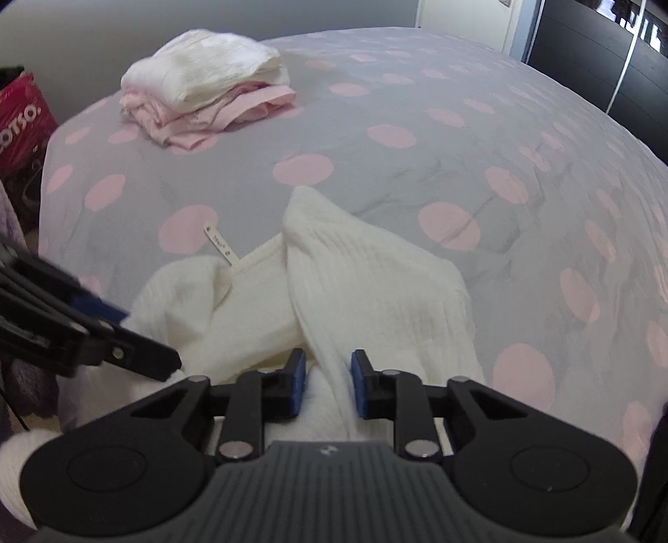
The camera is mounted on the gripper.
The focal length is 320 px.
(1) Could you estimate how far the point at (108, 287) is from the camera? Roughly is fine. Say it as you would aloud.
Solution: twenty-seven centimetres
(2) Could you estimate how far the point at (141, 170) is from the camera? Roughly is fine. Say it as you would aloud.
Solution: thirty-eight centimetres
(3) Could you estimate how far the point at (231, 246) is from the camera? Roughly is fine. Say it as you would aloud.
Solution: thirty centimetres
